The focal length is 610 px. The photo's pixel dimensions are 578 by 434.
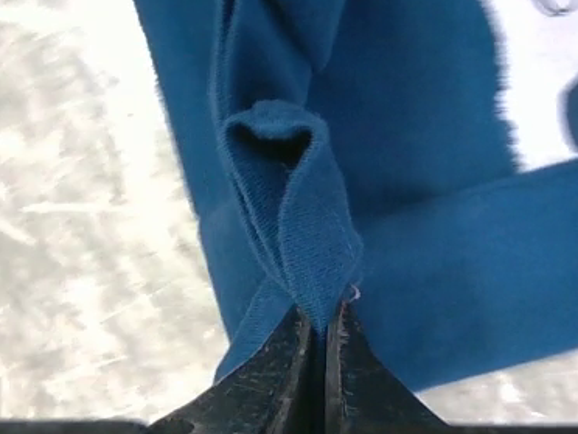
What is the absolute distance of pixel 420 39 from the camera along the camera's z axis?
0.760 feet

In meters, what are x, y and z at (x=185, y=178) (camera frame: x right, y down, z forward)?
(-0.041, -0.015, 0.250)

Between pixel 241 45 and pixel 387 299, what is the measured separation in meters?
0.129

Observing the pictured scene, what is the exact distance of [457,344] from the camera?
24.6 centimetres

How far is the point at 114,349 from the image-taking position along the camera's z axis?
26.7 cm

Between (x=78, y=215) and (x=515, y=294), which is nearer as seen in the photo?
(x=515, y=294)

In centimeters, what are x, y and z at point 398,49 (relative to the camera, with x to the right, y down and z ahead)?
(4.2, -6.4, 23.4)

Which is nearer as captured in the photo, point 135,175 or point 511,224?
point 511,224

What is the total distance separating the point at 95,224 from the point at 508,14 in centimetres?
18.5

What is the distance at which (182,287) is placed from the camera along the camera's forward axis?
0.260 meters

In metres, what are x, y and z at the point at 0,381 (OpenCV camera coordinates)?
(-0.126, 0.073, 0.276)

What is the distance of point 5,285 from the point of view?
0.884 ft

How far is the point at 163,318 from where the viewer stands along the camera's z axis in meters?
0.262

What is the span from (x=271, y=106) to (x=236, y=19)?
32 millimetres

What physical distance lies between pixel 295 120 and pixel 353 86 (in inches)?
4.73

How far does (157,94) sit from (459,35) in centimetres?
12.0

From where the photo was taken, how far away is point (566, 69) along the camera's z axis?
0.226 m

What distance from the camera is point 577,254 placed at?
0.234 meters

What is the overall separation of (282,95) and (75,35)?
128 millimetres

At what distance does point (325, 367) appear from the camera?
10.6 cm
